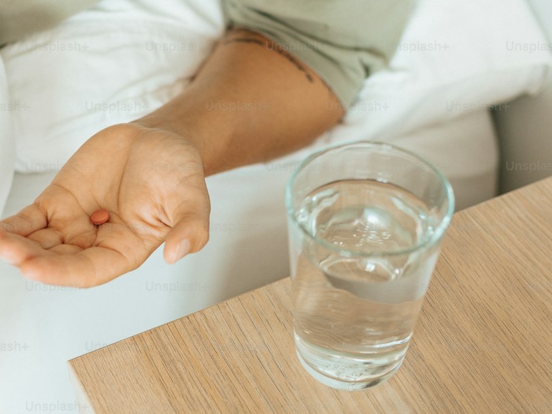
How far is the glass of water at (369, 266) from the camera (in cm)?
46.7
